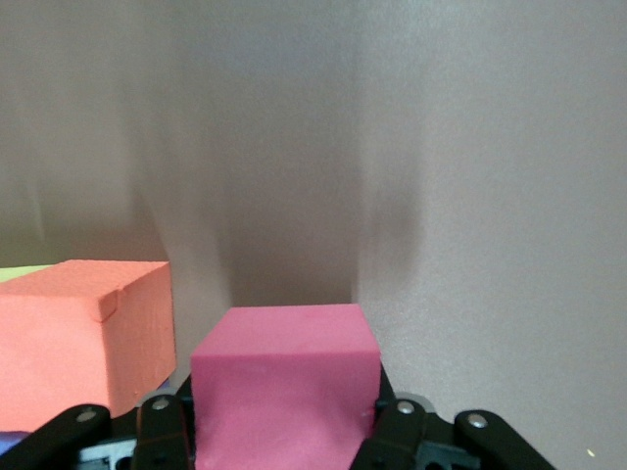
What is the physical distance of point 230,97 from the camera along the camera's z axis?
186 mm

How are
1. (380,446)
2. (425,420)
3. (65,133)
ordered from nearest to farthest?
(380,446), (425,420), (65,133)

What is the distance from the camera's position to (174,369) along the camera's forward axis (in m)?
0.214

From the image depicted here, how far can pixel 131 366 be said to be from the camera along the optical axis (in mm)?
170

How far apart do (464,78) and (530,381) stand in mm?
154

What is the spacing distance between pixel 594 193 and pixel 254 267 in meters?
0.168

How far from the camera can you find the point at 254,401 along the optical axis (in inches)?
4.53

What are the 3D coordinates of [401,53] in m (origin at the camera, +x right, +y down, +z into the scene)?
(0.039, -0.086, 0.175)

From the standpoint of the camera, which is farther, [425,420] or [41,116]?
[41,116]

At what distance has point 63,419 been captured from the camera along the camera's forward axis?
10.4cm

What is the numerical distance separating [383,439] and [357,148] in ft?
0.427

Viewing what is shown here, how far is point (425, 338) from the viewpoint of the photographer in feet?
0.643

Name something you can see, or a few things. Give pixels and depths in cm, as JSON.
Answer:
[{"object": "reddish-pink block", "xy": [284, 377], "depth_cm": 11.5}]

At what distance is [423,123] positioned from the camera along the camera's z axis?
0.179 metres

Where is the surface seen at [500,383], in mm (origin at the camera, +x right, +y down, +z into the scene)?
(95, 75, 196)

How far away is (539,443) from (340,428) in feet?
0.480

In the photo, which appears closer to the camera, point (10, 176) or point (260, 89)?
point (260, 89)

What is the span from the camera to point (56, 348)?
15.1 centimetres
